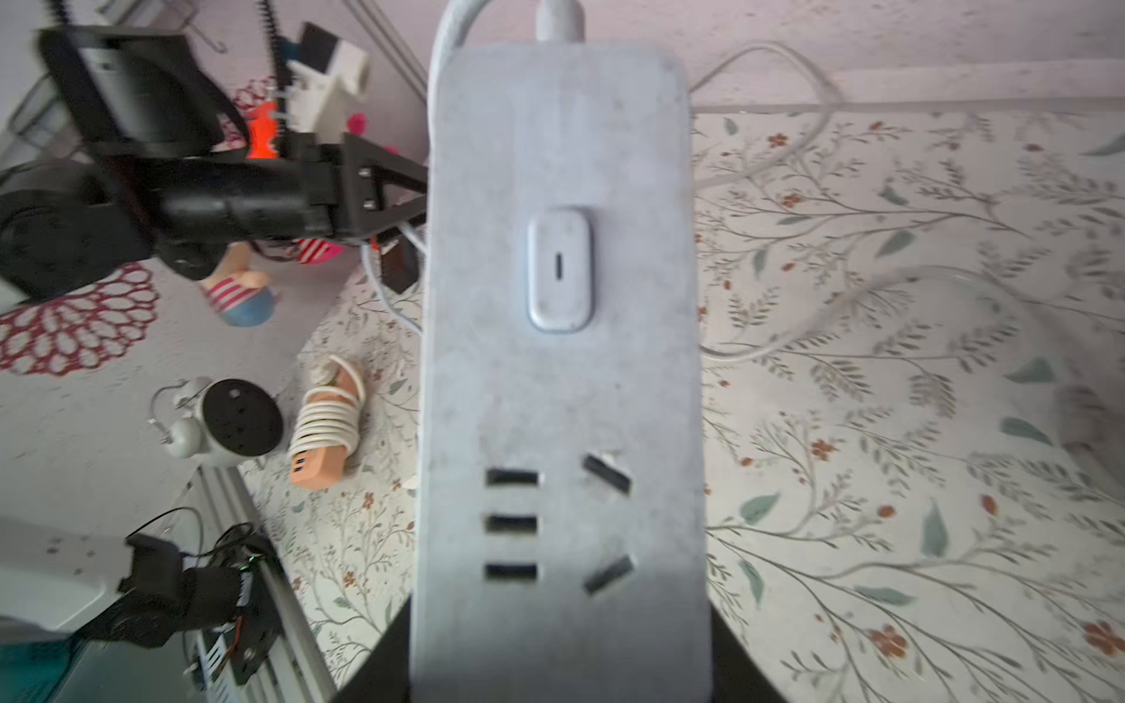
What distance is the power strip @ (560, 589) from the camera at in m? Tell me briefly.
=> About 0.059 m from the camera.
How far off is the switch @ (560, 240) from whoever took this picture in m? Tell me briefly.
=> Estimated at 0.065 m.
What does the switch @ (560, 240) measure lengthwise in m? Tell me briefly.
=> My estimate is 0.019 m.
